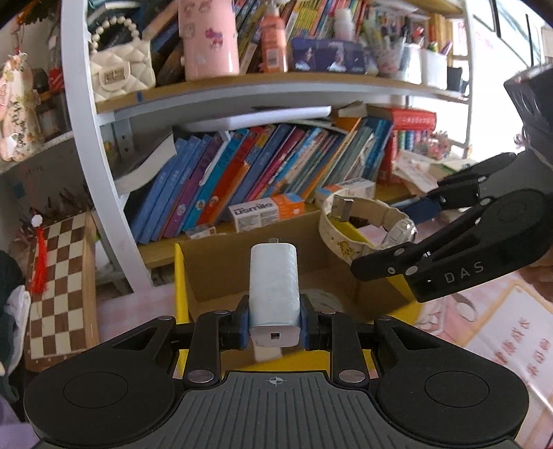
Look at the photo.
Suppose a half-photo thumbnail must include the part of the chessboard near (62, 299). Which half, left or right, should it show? left
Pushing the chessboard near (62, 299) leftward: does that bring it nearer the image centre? no
